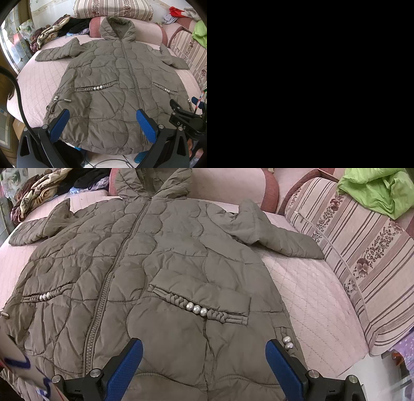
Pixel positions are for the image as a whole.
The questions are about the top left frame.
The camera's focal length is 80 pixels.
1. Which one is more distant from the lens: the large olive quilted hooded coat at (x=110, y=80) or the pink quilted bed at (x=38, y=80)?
That would be the pink quilted bed.
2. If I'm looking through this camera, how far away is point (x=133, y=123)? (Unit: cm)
It's about 16.6 centimeters away.
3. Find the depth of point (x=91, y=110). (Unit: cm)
Looks like 19.8 centimeters.
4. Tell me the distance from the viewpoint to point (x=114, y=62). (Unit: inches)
The depth is 12.4 inches.
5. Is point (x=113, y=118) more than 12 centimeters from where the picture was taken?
yes
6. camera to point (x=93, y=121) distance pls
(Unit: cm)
Roughly 18.0 centimeters.
